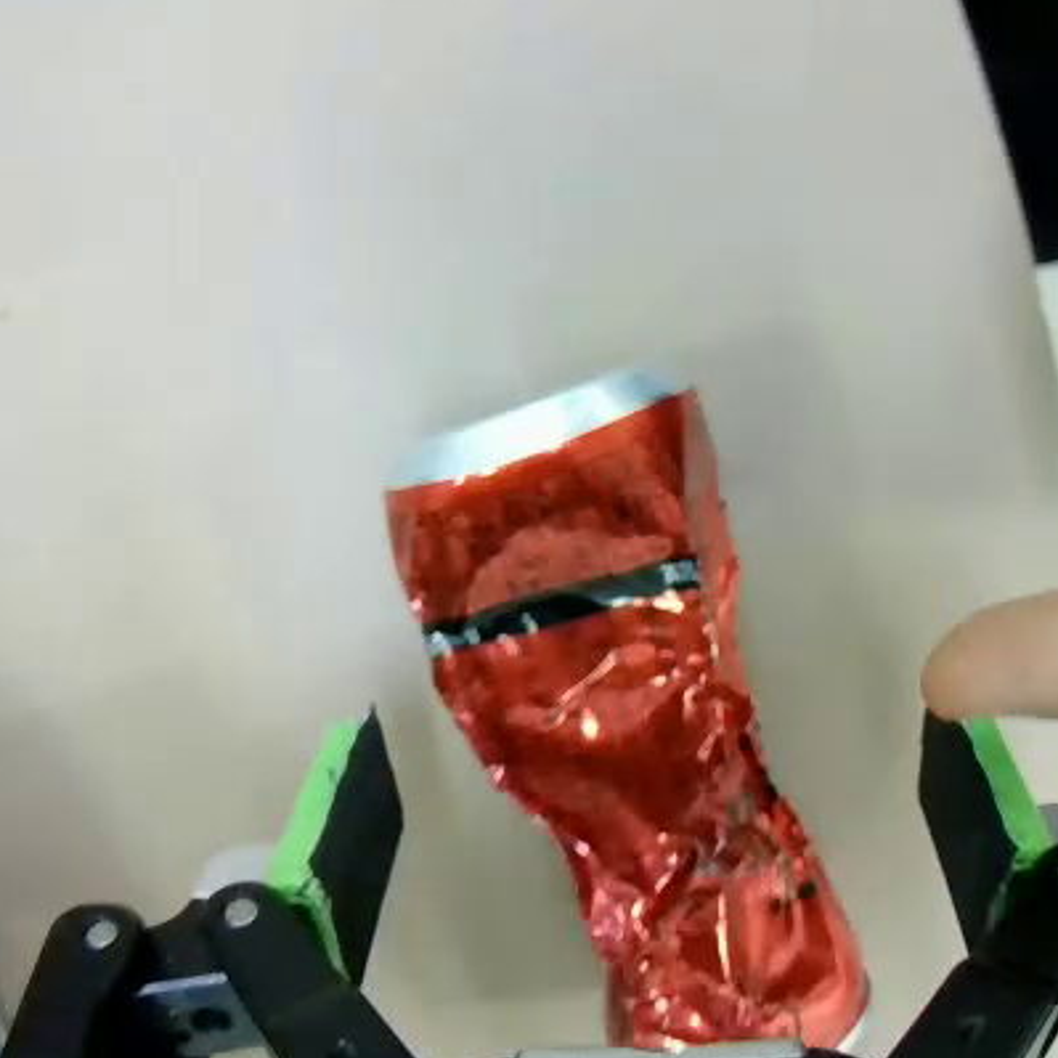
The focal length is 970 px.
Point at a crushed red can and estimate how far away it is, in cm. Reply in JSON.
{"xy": [560, 526], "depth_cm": 13.2}
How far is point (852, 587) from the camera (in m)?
0.188
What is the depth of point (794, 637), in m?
0.187
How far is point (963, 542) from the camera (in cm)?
19.1
